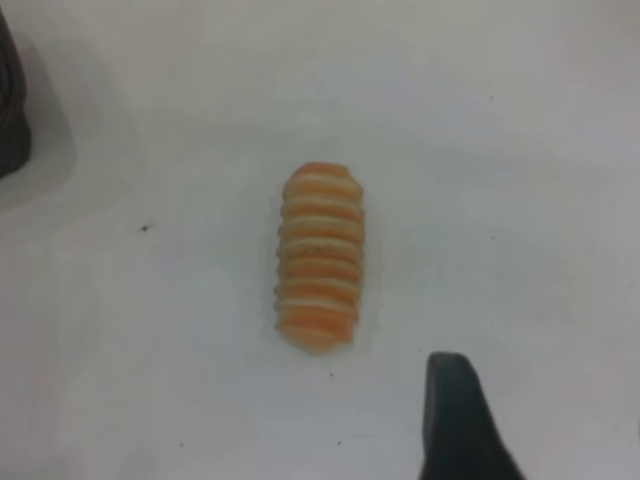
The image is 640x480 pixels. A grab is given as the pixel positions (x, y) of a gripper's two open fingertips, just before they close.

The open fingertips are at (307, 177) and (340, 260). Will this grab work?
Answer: No

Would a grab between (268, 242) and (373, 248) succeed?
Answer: Yes

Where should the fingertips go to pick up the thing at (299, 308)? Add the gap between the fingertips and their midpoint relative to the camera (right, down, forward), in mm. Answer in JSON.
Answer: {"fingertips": [[264, 256], [376, 258]], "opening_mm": 84, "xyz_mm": [4, 9, 456]}

